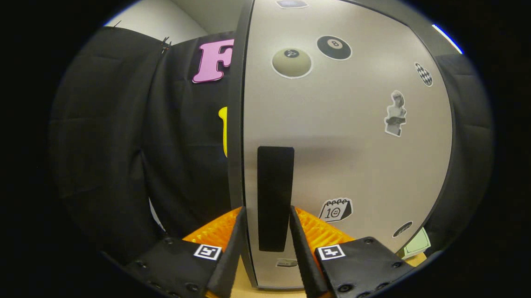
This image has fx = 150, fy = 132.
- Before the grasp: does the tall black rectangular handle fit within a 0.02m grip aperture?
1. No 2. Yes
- 1
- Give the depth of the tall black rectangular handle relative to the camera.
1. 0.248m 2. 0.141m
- 2
